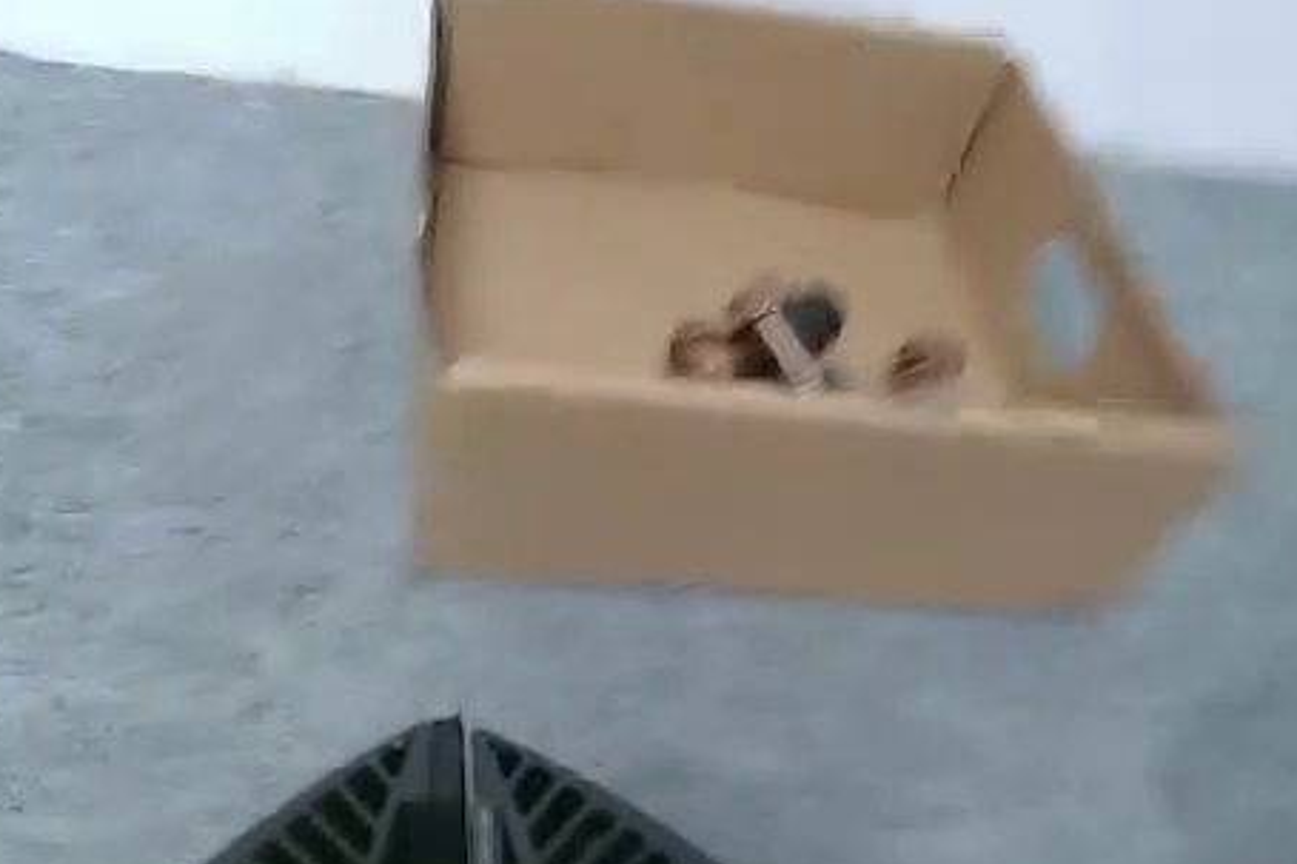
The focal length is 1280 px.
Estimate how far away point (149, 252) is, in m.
0.38
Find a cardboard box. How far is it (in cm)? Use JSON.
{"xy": [642, 152], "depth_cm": 43.8}
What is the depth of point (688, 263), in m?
0.41
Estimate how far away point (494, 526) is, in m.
0.31
